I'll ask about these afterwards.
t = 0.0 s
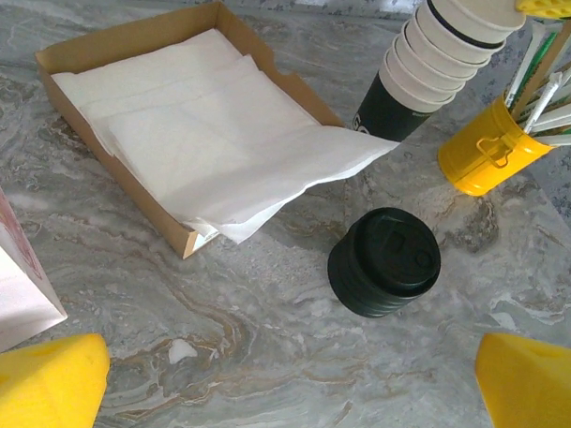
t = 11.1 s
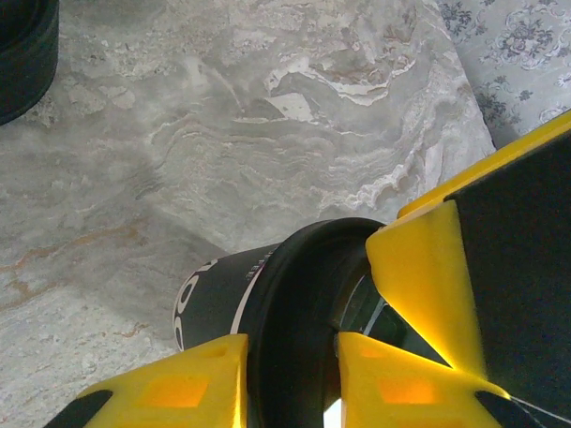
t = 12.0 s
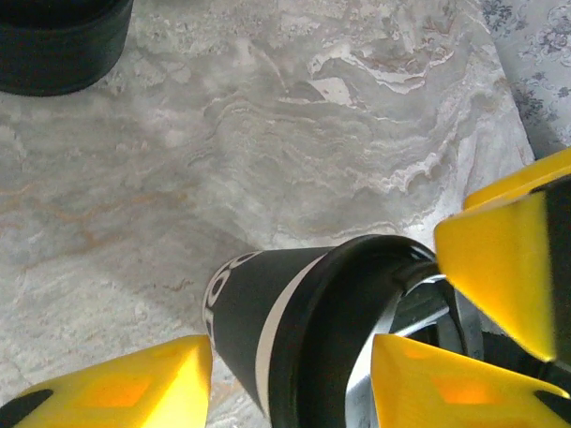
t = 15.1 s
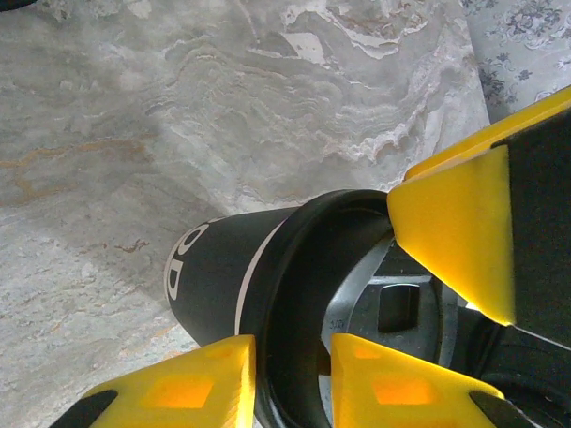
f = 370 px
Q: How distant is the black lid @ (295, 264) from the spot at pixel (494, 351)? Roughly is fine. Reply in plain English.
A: The distance separating the spot at pixel (494, 351) and the black lid @ (295, 264) is roughly 0.18 m.
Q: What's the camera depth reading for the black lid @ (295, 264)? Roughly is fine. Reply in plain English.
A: The distance from the camera to the black lid @ (295, 264) comes out to 0.10 m.
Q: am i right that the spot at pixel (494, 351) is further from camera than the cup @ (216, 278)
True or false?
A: true
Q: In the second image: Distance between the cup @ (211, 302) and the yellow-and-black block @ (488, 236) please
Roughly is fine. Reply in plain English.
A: Between the cup @ (211, 302) and the yellow-and-black block @ (488, 236), the distance is 0.11 m.
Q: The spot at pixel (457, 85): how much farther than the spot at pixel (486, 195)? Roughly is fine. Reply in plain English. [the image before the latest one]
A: Relative to the camera, the spot at pixel (457, 85) is deeper than the spot at pixel (486, 195) by 0.20 m.
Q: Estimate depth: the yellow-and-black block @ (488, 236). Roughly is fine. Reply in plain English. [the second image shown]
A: Relative to the camera, the yellow-and-black block @ (488, 236) sits at a depth of 0.06 m.
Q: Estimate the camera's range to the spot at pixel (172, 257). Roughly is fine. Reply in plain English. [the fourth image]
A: The spot at pixel (172, 257) sits 0.19 m from the camera.
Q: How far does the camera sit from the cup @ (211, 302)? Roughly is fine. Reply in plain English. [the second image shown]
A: The range from the camera to the cup @ (211, 302) is 0.14 m.
